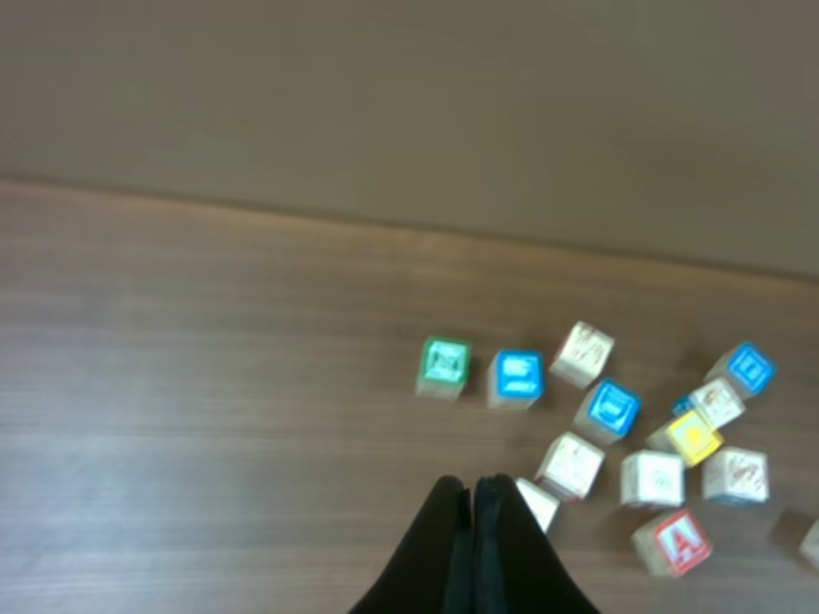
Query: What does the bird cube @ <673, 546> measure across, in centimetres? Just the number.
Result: 4.3
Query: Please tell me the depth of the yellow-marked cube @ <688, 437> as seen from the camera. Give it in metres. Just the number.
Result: 0.375
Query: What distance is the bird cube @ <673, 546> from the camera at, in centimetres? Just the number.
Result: 34.4
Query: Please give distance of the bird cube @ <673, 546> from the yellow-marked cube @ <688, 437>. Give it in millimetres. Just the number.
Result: 72
